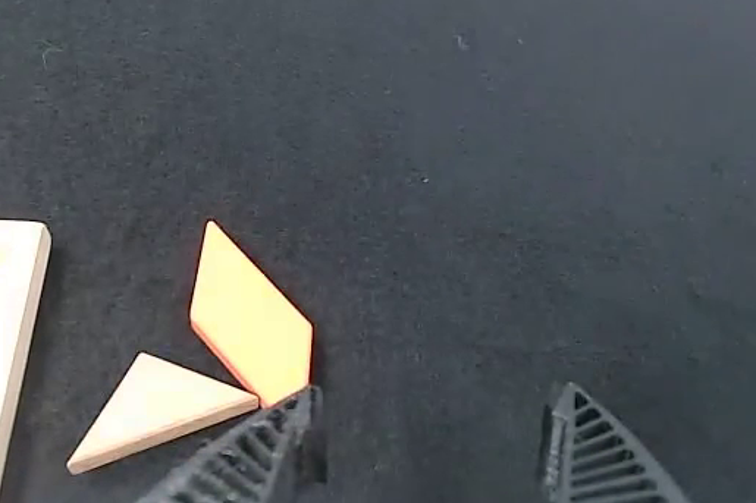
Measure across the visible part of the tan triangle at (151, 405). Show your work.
Actual span ≈ 2.4 cm
Opposite edges: (135, 358), (165, 442)
Apparent span = √((165 − 135)² + (442 − 358)²) = 89 px
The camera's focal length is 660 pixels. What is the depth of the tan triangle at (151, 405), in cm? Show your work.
Distance = focal length × actual span / apparent span = 660 × 2.4 / 89 = 17.8 cm
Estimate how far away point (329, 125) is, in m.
0.229
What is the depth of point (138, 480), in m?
0.165
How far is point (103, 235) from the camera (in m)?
0.198
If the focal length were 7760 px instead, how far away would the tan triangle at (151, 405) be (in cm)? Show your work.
Distance = focal length × actual span / apparent span = 7760 × 2.4 / 89 = 209.3 cm
